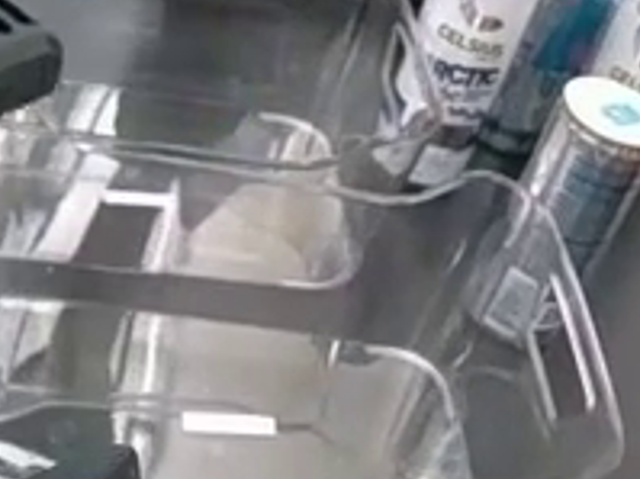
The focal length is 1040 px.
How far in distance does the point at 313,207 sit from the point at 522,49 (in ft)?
0.544

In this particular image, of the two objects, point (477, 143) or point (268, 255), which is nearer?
point (268, 255)

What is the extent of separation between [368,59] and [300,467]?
27.8cm

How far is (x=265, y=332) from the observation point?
1.644 feet

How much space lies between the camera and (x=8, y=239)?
19.95 inches

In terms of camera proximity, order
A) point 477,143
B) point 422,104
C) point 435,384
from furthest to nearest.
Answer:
point 477,143
point 422,104
point 435,384

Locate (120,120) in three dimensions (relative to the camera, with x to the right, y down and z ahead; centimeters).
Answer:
(-10.8, -6.5, 59.7)

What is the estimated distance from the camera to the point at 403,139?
1.939ft

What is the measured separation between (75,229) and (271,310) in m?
0.103

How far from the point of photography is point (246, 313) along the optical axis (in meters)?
0.508

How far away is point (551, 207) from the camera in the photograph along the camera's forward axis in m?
0.488

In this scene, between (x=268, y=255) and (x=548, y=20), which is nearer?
(x=268, y=255)

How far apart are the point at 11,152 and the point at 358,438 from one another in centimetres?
23.3

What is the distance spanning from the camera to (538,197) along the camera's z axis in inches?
19.43

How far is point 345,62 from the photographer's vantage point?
670mm

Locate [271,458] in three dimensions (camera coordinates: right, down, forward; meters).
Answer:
(-0.020, 0.094, 0.447)

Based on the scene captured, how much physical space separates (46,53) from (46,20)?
0.372 meters

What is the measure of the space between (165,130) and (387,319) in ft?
0.568

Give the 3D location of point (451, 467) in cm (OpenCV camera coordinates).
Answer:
(6.0, 10.4, 46.4)

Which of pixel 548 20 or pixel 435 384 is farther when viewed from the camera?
pixel 548 20

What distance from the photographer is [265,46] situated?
695 millimetres

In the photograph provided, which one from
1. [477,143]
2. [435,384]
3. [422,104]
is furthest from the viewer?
[477,143]

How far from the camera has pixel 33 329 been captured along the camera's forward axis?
47.0cm
